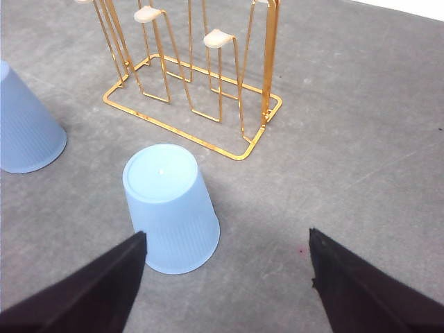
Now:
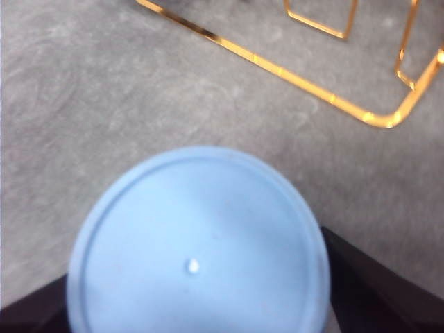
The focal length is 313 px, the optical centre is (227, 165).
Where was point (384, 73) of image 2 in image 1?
[238, 137]
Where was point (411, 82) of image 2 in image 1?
[249, 140]
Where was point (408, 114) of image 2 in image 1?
[249, 153]
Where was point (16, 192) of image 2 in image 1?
[26, 207]
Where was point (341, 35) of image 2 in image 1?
[218, 120]
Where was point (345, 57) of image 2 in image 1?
[221, 130]
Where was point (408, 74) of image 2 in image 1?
[249, 137]
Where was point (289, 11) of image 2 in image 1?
[193, 109]
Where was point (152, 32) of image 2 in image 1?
[115, 117]
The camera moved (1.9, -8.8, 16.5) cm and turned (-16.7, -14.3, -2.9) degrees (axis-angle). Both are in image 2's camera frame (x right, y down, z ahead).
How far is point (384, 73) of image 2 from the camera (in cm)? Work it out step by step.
Same point in image 1: (238, 137)
Lens distortion: small
Without the rotation = (238, 137) rotated by (16.7, 14.3, 2.9) degrees = (327, 39)
Parallax in x = 327 − 384 = -57 px
Pixels from centre = 327 − 227 = 100 px
Depth = (focal length × move right − pixels from centre × move ahead) / parallax = (313 × 1.9 − 100 × 16.5) / (-57) = (594.7 − 1650) / (-57) = -1055.3 / (-57) = 18.5 cm
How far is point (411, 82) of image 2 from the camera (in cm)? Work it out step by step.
Same point in image 1: (249, 140)
Lens distortion: small
Without the rotation = (249, 140) rotated by (16.7, 14.3, 2.9) degrees = (340, 42)
Parallax in x = 340 − 411 = -71 px
Pixels from centre = 340 − 227 = 113 px
Depth = (focal length × move right − pixels from centre × move ahead) / parallax = (313 × 1.9 − 113 × 16.5) / (-71) = (594.7 − 1864.5) / (-71) = -1269.8 / (-71) = 17.9 cm
